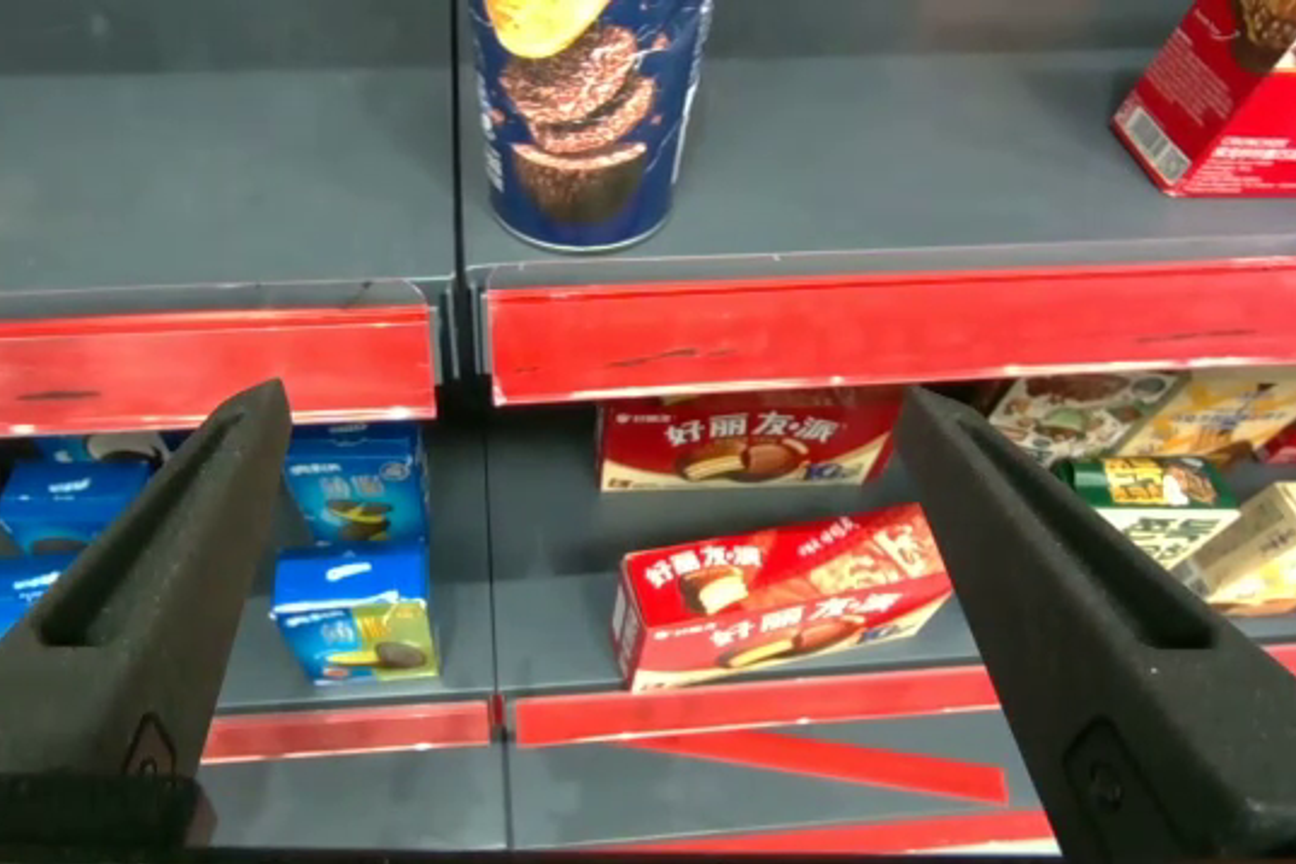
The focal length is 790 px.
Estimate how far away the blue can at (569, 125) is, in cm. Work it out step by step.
Actual size: about 6.2 cm
Edges: (483, 125), (684, 125)
Size in the image = 684 - 483 = 201 px
Distance = focal length * actual size / size in the image = 790 * 6.2 / 201 = 24.4 cm
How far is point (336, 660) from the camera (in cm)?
55.1
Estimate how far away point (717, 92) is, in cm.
32.4
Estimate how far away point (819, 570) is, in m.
0.516
